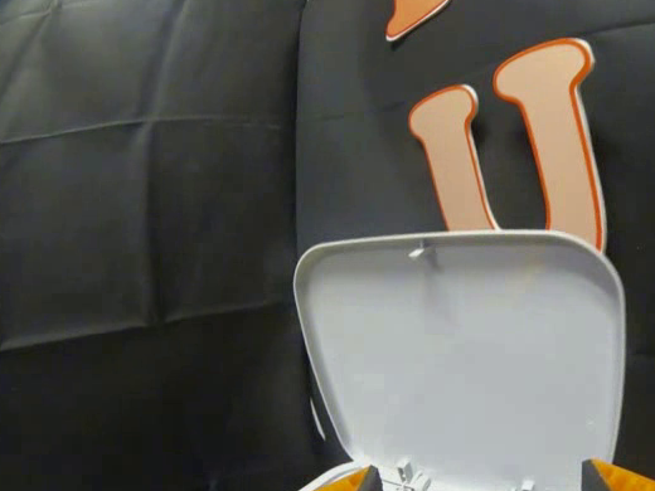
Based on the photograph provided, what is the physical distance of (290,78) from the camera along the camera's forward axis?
0.765 metres

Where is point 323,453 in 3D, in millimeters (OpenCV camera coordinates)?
(-36, 435, 670)

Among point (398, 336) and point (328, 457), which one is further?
point (328, 457)

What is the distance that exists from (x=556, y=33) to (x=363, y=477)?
1.654 ft

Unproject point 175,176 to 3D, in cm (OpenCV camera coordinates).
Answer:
(-34.5, -17.4, 84.0)

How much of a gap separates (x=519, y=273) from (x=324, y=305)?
130 millimetres

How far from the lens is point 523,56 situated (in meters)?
0.368

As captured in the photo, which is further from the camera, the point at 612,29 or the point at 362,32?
the point at 362,32

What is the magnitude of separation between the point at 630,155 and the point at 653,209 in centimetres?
6.6

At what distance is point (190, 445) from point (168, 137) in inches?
31.64

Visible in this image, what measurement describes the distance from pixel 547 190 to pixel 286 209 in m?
0.429

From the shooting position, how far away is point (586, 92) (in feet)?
1.084

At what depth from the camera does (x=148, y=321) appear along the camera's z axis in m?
0.831

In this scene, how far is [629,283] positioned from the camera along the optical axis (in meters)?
0.308

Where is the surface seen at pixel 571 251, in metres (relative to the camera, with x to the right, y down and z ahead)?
(0.105, 0.001, 0.151)

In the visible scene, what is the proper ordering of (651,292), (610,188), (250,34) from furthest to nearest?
1. (250,34)
2. (610,188)
3. (651,292)

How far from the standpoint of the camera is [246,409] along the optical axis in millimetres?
788

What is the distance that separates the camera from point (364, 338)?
245 mm

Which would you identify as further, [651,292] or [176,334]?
[176,334]

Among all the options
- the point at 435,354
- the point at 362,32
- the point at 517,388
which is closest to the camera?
the point at 517,388

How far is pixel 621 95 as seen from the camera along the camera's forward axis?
11.65 inches

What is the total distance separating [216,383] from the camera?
839mm

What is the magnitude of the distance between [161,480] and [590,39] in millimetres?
1282
